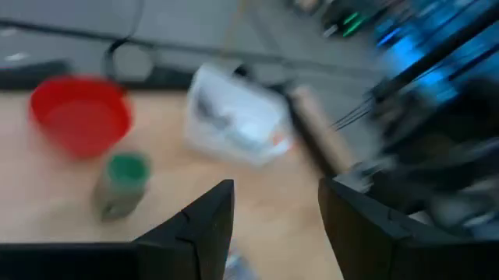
Is the red bowl near [79, 105] less than 900 millimetres away from the gripper tips or not? Yes or no?

Yes

